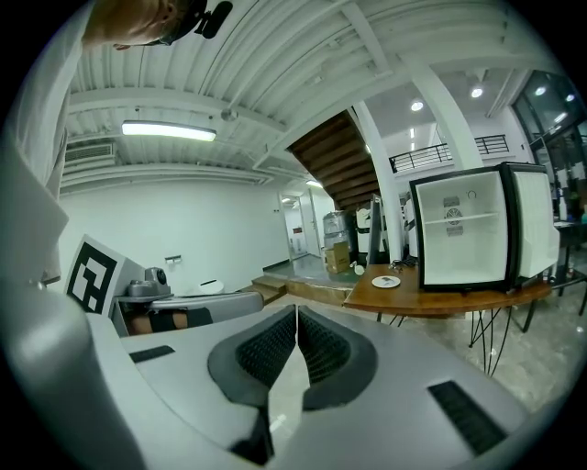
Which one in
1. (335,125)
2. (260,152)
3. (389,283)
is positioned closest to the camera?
(389,283)

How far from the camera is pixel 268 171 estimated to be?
3.304m

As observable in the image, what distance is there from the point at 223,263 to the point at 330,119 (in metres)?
3.730

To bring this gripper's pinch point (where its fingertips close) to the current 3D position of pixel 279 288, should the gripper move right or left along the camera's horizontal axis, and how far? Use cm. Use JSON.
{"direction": "left", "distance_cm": 31.2}

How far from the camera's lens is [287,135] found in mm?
2179

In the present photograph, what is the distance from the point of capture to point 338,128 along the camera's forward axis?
7.068 ft

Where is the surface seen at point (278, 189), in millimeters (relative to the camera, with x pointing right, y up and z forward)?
(-541, 1646, 4431)

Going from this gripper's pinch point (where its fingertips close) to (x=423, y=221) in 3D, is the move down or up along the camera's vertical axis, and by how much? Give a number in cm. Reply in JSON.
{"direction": "up", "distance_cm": 13.5}

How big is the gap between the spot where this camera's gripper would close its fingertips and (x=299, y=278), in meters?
2.751

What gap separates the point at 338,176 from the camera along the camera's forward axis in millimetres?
3182

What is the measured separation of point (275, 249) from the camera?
4.171 m

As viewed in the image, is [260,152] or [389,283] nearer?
[389,283]

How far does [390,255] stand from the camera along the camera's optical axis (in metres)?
1.630

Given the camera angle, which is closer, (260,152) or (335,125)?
(335,125)

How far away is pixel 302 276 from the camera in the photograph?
9.282ft

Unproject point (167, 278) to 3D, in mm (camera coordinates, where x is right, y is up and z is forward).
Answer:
(-2523, -782, 2120)

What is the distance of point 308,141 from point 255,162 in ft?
4.457

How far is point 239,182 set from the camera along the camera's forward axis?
11.420ft

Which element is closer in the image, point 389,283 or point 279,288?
point 389,283

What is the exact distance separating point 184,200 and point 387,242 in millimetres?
3861

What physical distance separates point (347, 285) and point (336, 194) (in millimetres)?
2724

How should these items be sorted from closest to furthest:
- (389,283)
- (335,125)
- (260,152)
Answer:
1. (389,283)
2. (335,125)
3. (260,152)

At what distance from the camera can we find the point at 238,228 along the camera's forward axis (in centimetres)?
339.0

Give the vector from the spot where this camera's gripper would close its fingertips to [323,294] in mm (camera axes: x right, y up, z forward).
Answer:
(488, -873, 2110)

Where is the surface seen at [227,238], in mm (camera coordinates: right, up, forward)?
(-1616, 23, 3166)

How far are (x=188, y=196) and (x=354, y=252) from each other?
3.901 m

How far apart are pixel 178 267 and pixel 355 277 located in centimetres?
341.2
